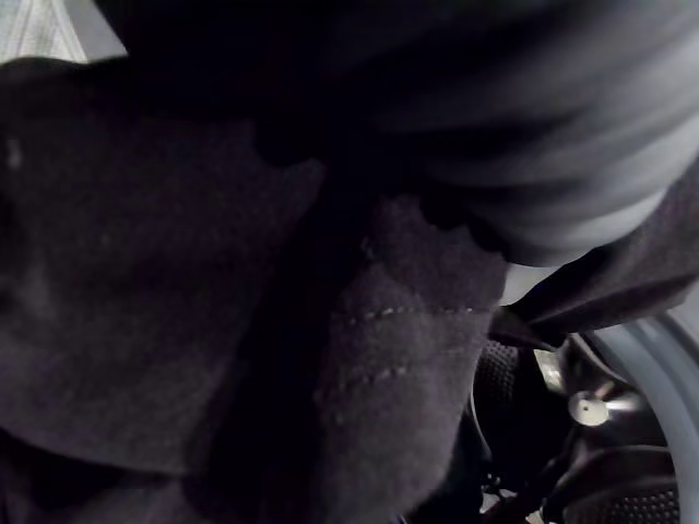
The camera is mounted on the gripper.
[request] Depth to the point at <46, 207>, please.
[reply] Close to 7 cm.
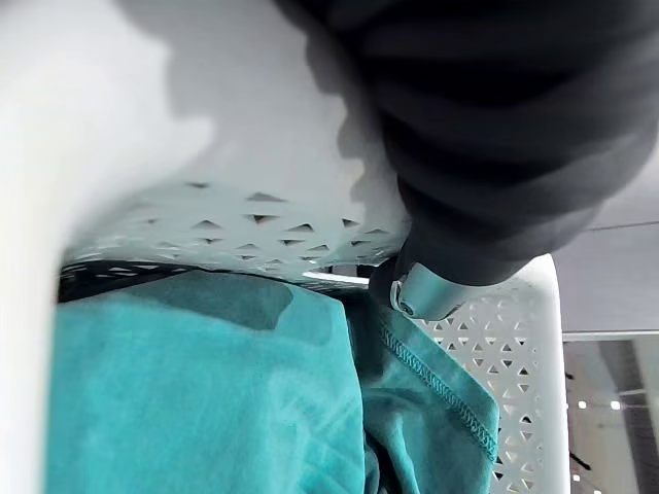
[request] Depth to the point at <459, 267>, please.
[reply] Close to 7 cm.
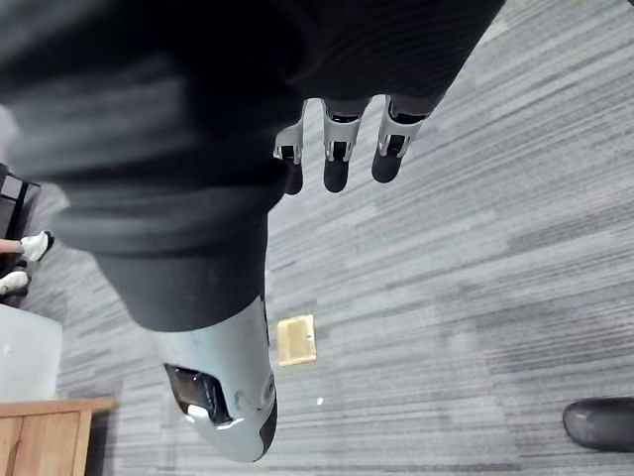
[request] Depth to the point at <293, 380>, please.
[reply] Close to 74 cm.
